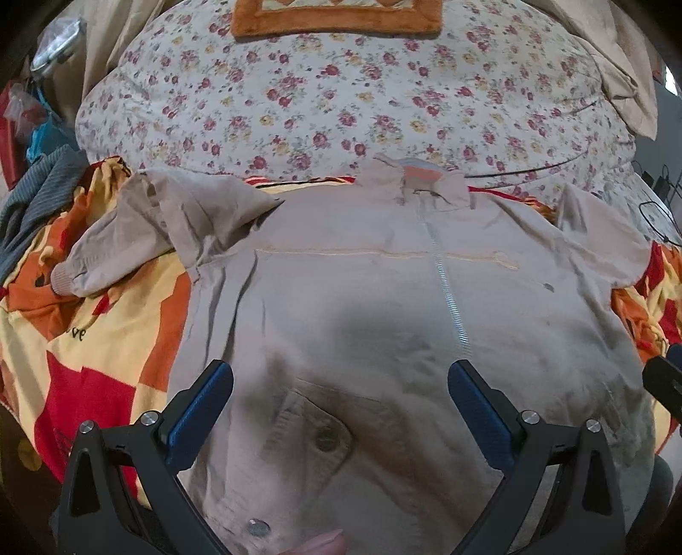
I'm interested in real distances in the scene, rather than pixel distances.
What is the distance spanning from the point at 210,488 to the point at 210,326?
0.116 meters

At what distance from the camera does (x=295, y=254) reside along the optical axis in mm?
250

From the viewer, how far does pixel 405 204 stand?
1.070ft

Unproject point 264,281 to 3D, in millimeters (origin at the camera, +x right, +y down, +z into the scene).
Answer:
(-65, -4, 218)

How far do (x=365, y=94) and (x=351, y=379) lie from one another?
434 mm

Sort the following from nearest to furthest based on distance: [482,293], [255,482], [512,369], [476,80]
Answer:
1. [255,482]
2. [512,369]
3. [482,293]
4. [476,80]

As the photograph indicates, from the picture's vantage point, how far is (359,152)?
38.4 centimetres

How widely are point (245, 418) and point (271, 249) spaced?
0.165m

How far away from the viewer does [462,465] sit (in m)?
0.111

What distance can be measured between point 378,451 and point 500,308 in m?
0.159

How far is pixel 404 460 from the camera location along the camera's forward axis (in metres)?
0.122

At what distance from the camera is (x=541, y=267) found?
242 millimetres

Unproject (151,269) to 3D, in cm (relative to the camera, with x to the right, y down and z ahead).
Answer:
(-21.2, -1.9, 23.7)

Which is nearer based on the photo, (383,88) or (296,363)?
(296,363)

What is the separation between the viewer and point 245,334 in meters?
0.176

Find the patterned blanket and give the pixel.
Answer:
(106, 341)

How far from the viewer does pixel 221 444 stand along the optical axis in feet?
0.421

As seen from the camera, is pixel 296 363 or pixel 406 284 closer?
pixel 296 363

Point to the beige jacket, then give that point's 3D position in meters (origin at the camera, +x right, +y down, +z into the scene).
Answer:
[362, 299], at (0.017, 0.010, 0.208)
